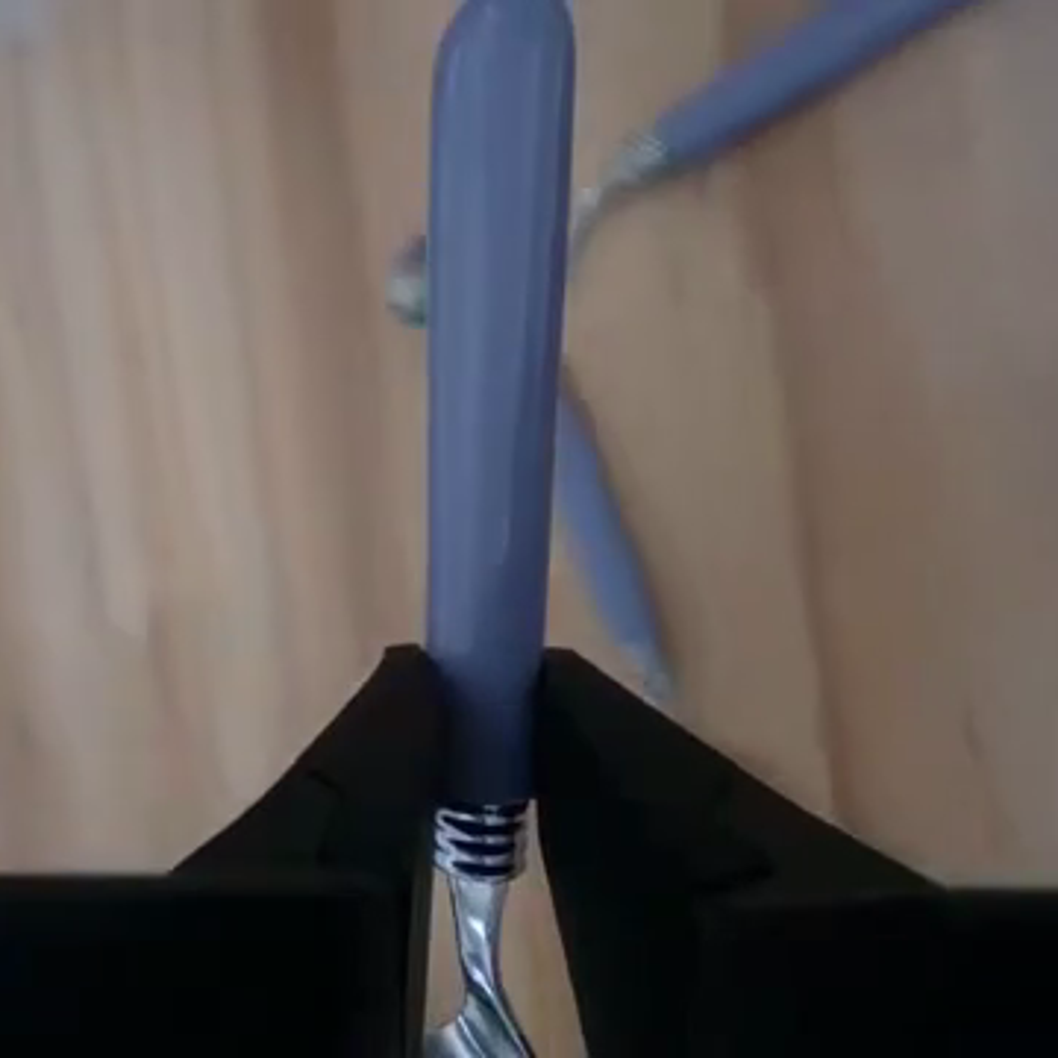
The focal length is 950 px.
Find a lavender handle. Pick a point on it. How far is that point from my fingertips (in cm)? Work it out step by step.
Where the fingertips would meet: pixel (502, 704), depth ≈ 11.0 cm
Lavender handle: pixel (495, 324), depth ≈ 9.3 cm
Forward = object depth − fingertip depth = 9.3 − 11.0 = -1.7 cm
Right of the fingertips ≈ -0.2 cm
Down from the fingertips ≈ -4.0 cm
Straight-line distance = √(forward² + right² + down²) = √((-1.7)² + (-0.2)² + (-4.0)²) = 4.4 cm
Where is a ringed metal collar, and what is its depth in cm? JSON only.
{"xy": [483, 844], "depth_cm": 9.8}
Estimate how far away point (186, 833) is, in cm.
35.2
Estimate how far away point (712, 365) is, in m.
0.236
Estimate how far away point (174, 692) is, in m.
0.349
